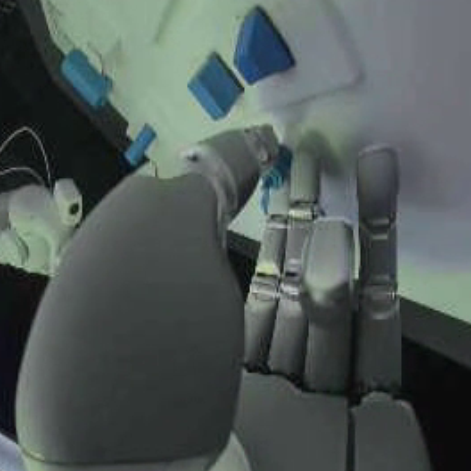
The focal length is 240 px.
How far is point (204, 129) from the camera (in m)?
0.187
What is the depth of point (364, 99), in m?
0.079
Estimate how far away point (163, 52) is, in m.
0.140
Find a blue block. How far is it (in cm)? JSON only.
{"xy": [259, 52], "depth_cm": 7.5}
